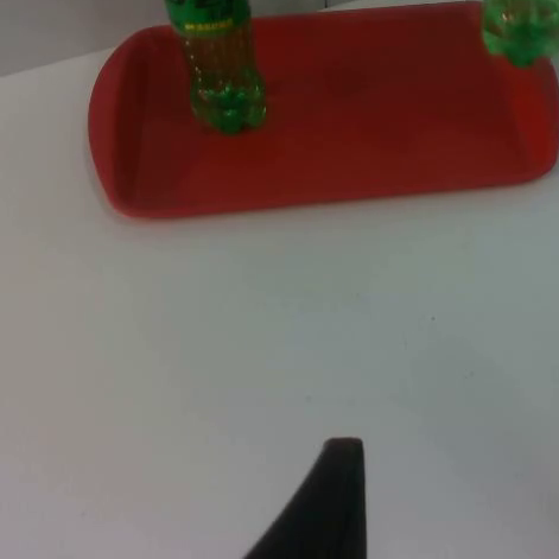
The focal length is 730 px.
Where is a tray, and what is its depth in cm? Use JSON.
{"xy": [392, 102], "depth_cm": 63.5}
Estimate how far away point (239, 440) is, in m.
0.432
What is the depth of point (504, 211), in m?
0.554
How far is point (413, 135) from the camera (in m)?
0.606
